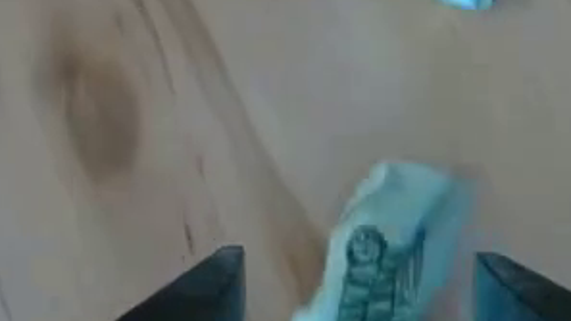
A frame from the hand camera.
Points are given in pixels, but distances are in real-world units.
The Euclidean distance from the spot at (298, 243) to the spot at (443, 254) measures three centimetres.
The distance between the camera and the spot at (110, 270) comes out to fourteen centimetres.
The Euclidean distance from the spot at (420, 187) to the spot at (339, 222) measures two centimetres.
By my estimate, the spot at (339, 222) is fourteen centimetres from the camera.
